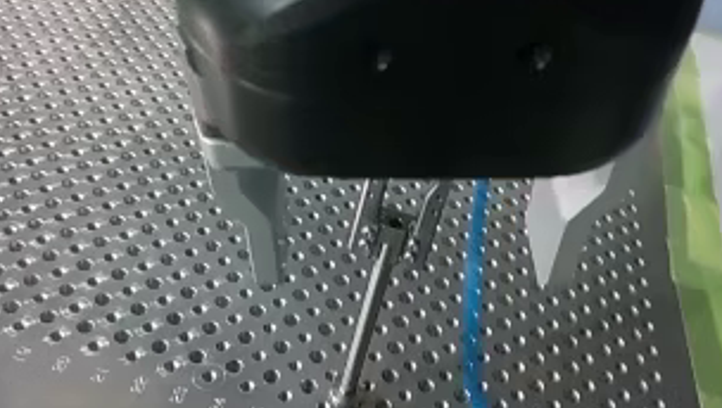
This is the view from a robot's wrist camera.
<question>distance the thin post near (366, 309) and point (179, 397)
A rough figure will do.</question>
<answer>About 11 cm apart.</answer>
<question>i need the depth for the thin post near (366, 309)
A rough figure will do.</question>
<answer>It's 32 cm away.</answer>
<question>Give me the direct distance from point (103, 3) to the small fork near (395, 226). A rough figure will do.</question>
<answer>Looks like 45 cm.</answer>
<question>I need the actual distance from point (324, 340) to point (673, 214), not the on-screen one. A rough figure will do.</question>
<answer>roughly 30 cm</answer>
